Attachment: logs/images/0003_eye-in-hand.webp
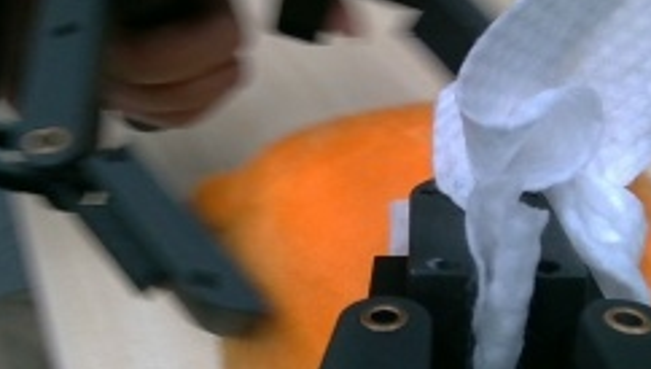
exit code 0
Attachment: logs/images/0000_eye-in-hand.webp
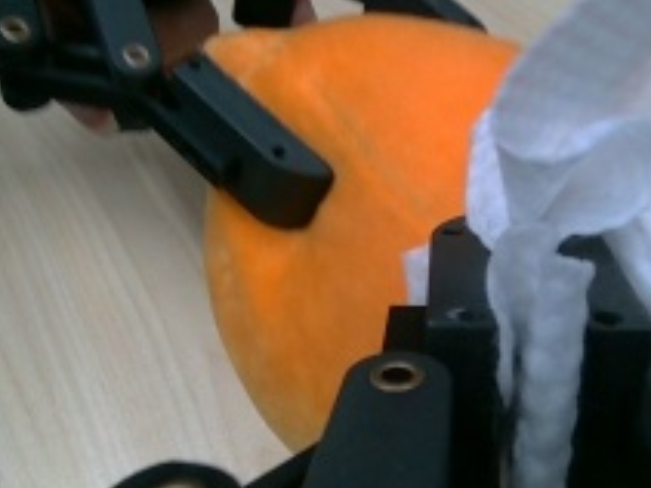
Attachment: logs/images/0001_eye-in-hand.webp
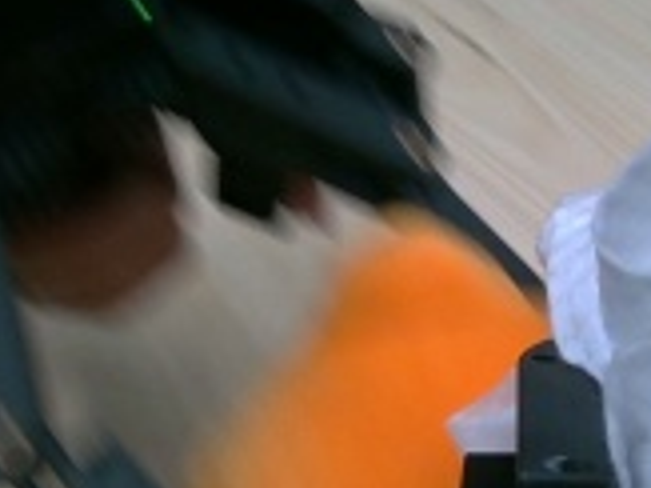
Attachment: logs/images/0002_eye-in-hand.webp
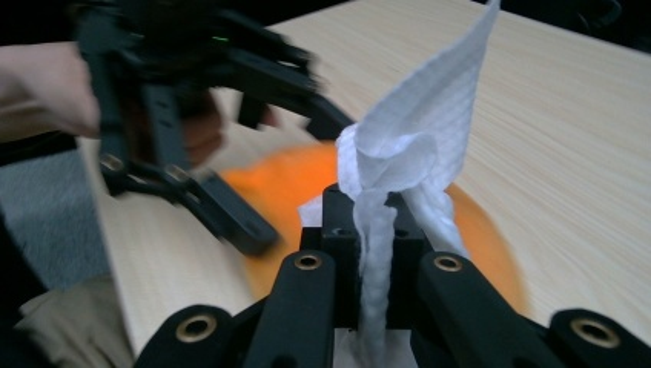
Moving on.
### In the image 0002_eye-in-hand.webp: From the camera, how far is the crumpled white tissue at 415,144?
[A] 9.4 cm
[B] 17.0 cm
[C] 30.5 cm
A

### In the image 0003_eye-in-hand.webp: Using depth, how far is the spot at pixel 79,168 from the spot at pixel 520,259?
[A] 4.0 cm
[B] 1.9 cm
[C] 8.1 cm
C

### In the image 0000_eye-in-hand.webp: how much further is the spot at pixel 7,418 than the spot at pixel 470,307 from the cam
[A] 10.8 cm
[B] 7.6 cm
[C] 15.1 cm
C

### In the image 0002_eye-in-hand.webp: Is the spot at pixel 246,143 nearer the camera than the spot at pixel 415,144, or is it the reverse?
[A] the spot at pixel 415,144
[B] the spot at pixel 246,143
A

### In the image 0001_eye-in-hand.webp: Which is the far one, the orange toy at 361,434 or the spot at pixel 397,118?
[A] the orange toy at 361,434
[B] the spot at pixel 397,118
B

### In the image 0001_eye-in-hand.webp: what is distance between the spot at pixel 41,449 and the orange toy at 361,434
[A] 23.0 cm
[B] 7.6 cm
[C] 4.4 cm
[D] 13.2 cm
C

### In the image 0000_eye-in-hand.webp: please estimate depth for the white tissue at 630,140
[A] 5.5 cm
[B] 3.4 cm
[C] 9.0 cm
C

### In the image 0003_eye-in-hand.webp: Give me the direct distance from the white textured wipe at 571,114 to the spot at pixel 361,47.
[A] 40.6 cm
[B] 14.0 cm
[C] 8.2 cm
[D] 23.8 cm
D

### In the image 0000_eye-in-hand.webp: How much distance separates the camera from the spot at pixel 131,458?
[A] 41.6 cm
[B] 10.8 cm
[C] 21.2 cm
C

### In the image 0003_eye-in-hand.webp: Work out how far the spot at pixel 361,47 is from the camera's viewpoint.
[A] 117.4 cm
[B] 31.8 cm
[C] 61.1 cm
B

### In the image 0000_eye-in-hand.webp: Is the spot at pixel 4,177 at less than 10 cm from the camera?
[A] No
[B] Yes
A

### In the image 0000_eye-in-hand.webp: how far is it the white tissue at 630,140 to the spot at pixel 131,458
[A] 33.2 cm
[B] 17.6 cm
B

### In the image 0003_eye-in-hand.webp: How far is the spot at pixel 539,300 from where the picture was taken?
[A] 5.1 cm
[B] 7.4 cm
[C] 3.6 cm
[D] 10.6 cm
B

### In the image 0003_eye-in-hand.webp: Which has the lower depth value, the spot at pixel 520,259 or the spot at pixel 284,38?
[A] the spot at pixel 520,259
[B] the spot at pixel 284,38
A

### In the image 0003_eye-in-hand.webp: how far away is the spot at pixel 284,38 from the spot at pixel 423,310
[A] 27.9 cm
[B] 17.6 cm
A

